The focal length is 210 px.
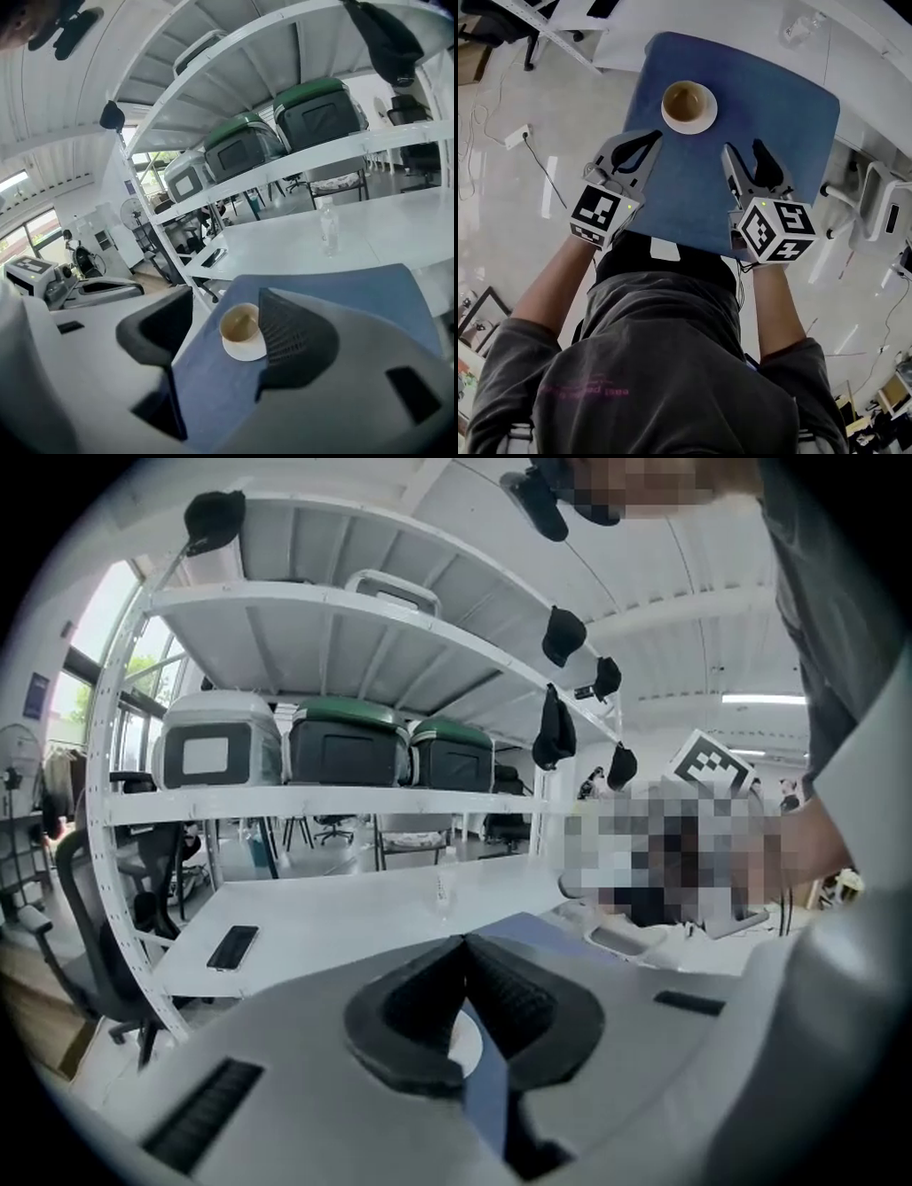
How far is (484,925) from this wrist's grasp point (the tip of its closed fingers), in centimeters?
55.8

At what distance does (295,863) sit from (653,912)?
276.5 centimetres

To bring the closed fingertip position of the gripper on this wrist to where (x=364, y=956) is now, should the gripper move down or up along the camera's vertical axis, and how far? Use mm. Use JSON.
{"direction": "down", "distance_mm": 244}

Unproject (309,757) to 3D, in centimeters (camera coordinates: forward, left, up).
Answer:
(41.7, 33.5, 16.0)

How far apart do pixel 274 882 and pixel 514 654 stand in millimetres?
1612

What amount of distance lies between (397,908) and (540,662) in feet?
4.68

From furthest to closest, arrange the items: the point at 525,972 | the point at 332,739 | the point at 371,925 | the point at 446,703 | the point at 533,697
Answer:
1. the point at 446,703
2. the point at 533,697
3. the point at 371,925
4. the point at 332,739
5. the point at 525,972

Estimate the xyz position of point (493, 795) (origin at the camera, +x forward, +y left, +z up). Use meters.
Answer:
(0.549, -0.090, 0.084)

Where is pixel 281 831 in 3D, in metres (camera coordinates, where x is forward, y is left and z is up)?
(2.818, 2.771, -0.051)

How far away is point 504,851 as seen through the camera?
87.71 inches

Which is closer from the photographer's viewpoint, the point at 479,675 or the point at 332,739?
the point at 332,739

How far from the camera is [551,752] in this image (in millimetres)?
610

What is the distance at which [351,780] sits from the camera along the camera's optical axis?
18.58 inches

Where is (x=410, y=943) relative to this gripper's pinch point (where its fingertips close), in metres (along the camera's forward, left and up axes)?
(0.393, 0.129, -0.241)

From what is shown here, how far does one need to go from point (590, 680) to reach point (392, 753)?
1.34 metres

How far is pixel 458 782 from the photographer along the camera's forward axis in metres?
0.66

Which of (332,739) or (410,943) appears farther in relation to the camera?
(410,943)

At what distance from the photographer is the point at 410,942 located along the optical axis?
50.9cm

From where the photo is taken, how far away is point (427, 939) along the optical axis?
20.66 inches

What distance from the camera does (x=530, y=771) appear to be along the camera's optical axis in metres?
3.85

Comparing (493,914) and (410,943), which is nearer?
(410,943)

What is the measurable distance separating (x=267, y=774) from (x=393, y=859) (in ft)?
4.67

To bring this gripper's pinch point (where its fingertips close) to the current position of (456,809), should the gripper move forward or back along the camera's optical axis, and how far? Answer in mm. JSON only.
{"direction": "forward", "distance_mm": 379}

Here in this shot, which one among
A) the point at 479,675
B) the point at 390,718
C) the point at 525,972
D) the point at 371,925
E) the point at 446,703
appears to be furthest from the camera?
the point at 446,703

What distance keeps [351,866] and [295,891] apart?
164.2 cm

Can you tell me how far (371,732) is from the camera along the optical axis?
47.6 centimetres

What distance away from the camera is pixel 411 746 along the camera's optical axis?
2.037 feet
